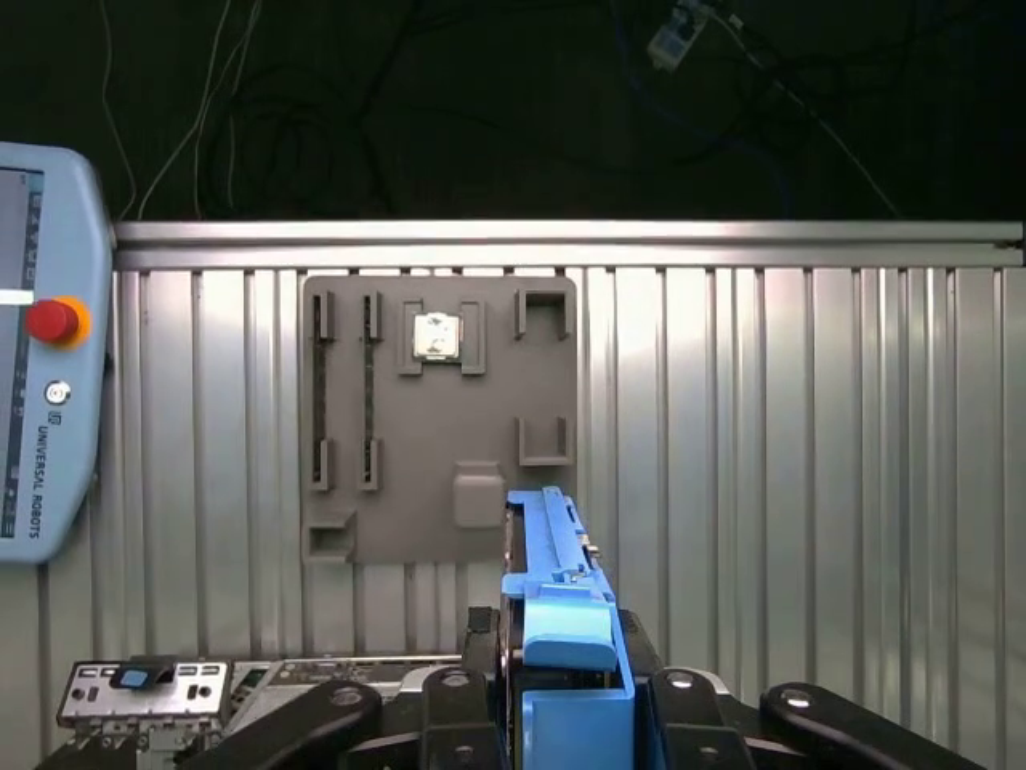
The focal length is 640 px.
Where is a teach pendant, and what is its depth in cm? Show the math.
Position in the image: (40, 355)
Edge pixels: (56, 148), (56, 552)
Span in pixels = 552 - 148 = 404 px
Physical span ≈ 28.6 cm
Distance from the camera = focal length · physical span / span in pixels = 640 · 28.6 / 404 = 45.3 cm
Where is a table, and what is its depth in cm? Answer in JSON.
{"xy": [802, 483], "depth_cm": 50.3}
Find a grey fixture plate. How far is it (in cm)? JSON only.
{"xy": [435, 417], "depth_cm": 47.9}
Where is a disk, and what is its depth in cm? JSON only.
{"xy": [553, 616], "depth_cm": 12.5}
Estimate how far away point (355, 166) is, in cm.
130.7
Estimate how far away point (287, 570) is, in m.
0.484
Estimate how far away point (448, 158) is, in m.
1.313
